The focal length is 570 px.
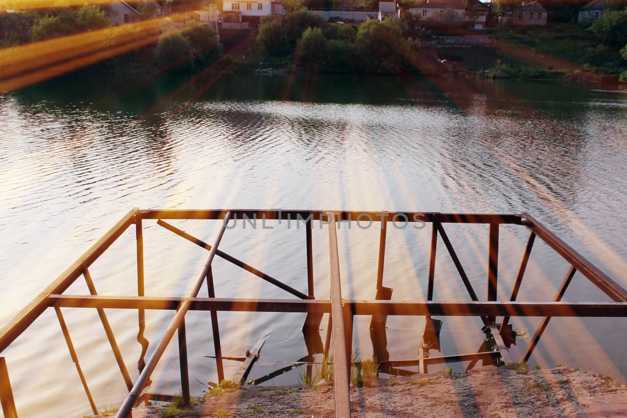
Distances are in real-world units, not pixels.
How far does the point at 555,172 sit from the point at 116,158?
20.8 meters

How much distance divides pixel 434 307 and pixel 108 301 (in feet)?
11.8

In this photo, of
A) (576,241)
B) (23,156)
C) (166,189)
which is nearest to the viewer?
(576,241)

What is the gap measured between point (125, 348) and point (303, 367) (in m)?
3.43

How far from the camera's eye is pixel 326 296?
518 inches

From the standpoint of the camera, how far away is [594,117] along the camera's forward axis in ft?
150

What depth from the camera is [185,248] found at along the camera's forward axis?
634 inches

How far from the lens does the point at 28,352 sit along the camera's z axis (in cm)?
1032

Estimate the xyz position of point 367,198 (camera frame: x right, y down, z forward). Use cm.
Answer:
(211, -42, 2215)

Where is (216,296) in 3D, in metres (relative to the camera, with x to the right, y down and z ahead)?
(-2.31, 2.10, 13.72)

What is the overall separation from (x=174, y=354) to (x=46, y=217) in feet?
34.0

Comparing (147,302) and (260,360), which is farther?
(260,360)

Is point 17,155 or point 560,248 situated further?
point 17,155

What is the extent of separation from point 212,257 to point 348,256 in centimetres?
786

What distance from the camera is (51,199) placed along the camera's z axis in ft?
67.2

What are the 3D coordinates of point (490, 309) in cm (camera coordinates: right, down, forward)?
(198, 113, 635)

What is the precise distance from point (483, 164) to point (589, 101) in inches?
1436

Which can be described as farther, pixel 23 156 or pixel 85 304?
pixel 23 156

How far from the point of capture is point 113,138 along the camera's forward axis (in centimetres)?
3336

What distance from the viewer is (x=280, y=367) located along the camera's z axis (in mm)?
9940

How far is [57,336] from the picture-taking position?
1086cm

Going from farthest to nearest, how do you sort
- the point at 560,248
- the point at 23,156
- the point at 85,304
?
the point at 23,156 > the point at 560,248 > the point at 85,304

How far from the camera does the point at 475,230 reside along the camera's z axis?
719 inches
